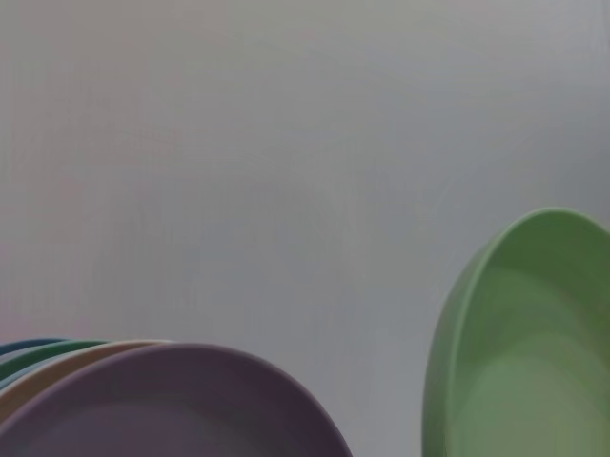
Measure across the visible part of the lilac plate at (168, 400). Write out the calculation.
Real size ≈ 13.0 cm
Opposite edges: (30, 400), (315, 400)
Apparent size = 315 − 30 = 285 px
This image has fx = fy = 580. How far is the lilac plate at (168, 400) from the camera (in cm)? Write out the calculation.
Distance = focal length × real size ÷ apparent size = 580 × 13.0 ÷ 285 = 26.5 cm
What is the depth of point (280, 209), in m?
0.541
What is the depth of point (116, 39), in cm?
48.3
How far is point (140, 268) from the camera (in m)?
0.467
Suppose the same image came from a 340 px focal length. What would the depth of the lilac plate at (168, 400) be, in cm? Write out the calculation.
Distance = focal length × real size ÷ apparent size = 340 × 13.0 ÷ 285 = 15.5 cm
